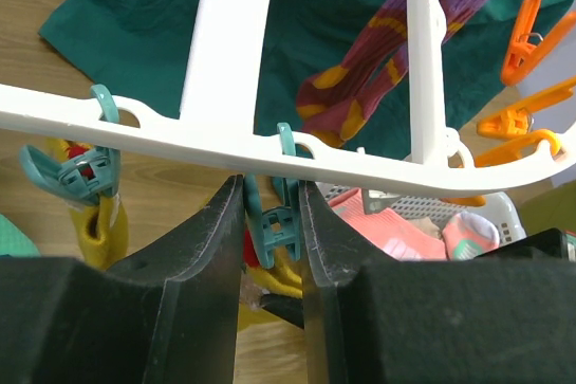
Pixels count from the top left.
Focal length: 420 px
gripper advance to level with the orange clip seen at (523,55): 133mm.
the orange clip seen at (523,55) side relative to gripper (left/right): Right.
